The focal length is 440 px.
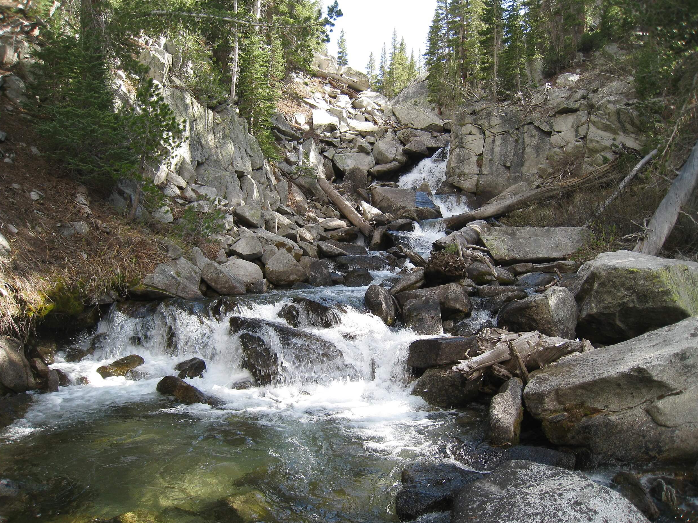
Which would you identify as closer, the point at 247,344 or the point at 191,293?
the point at 247,344

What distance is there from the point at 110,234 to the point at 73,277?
1.43 metres

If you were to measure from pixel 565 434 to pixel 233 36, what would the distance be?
1574 centimetres

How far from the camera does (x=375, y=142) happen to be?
2457 cm

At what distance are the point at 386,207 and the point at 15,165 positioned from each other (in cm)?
1317

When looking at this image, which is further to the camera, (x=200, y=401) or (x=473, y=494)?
(x=200, y=401)

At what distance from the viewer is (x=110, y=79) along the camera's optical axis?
32.5 feet

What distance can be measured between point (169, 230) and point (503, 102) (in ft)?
54.5

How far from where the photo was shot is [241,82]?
1738 cm

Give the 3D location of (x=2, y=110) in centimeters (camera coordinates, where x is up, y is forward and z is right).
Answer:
(316, 916, -723)

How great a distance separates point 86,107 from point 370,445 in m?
8.74

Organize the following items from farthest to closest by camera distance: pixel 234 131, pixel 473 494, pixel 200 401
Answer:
1. pixel 234 131
2. pixel 200 401
3. pixel 473 494

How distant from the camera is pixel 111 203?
1001 centimetres

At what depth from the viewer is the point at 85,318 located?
8.17 m

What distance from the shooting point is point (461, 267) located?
417 inches

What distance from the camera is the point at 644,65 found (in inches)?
362

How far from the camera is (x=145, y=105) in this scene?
9.27 metres

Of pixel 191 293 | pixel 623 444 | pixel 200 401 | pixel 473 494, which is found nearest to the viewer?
pixel 473 494

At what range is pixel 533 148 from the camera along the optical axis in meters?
18.1

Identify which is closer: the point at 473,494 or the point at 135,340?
the point at 473,494

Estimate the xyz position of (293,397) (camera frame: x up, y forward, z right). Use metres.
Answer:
(-2.15, 6.95, -0.88)

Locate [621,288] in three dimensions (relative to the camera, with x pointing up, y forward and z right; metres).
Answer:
(-0.40, 6.51, 4.07)

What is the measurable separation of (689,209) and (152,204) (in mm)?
11648
